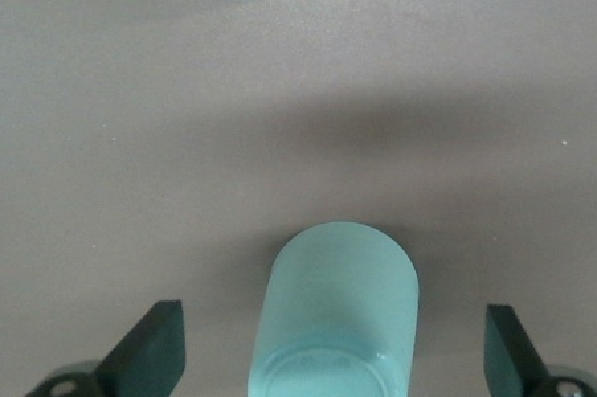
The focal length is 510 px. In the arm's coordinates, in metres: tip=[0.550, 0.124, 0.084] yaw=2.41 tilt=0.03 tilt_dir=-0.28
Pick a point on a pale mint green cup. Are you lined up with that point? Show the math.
Pale mint green cup: pixel (327, 385)
Spot straight below the gripper: (348, 266)
Error right in the image ≈ -0.005 m
Error up in the image ≈ -0.026 m
Image right, in the arm's axes = (cos(yaw), sin(yaw)) = (cos(2.41), sin(2.41)) = (-0.744, 0.668)
Image up, in the arm's axes = (-sin(yaw), cos(yaw)) = (-0.668, -0.744)
Move = error right * image right + error up * image up = -0.005 * (-0.744, 0.668) + (-0.026) * (-0.668, -0.744) = (0.021, 0.016) m
New position = tip + move = (0.550, 0.124) + (0.021, 0.016) = (0.571, 0.140) m
Length of the move = sqrt(0.021^2 + 0.016^2) = 0.026 m
Lined up (within 0.02 m)? 0.026 >= 0.02, so no
